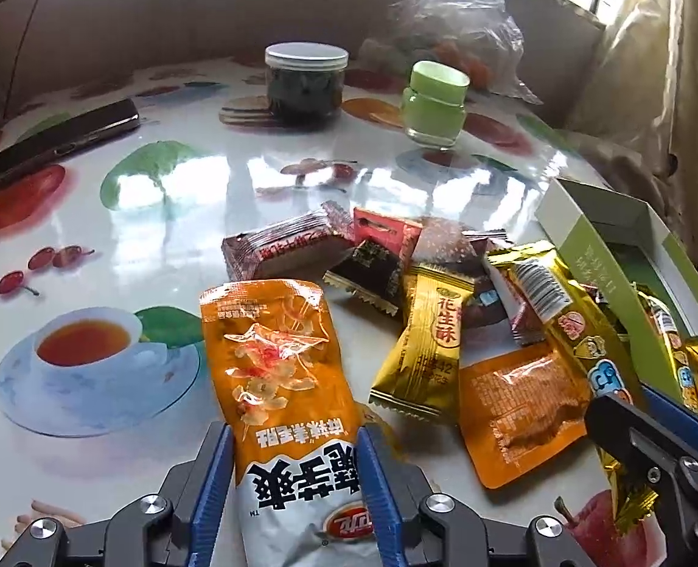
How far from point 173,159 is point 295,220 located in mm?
131

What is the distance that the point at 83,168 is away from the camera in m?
0.229

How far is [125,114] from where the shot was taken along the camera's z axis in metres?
0.274

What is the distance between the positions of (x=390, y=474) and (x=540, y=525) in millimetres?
42

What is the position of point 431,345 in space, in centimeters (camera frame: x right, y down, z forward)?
(3.3, 2.3, 14.4)

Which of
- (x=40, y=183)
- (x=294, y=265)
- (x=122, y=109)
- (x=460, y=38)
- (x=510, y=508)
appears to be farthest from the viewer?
(x=460, y=38)

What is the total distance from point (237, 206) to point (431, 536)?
0.196 m

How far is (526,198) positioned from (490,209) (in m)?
0.052

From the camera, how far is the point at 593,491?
13.1cm

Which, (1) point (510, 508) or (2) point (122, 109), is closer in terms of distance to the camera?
(1) point (510, 508)

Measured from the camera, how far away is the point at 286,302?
152 mm

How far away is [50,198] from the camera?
204 mm

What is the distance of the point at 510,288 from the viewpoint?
18.3 centimetres

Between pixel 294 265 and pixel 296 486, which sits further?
pixel 294 265

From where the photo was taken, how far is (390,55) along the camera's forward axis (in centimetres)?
42.0

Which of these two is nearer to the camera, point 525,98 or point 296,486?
point 296,486

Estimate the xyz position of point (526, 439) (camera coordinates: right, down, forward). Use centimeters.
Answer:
(7.9, 6.3, 13.8)

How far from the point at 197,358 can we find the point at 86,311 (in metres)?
0.068

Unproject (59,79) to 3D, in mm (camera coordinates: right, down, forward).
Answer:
(-399, -328, 367)

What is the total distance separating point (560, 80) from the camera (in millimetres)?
582

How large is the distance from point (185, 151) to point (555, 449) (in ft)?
0.971

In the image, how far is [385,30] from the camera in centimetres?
40.9

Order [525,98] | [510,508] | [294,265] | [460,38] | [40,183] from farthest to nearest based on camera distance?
[525,98] > [460,38] > [40,183] > [294,265] > [510,508]
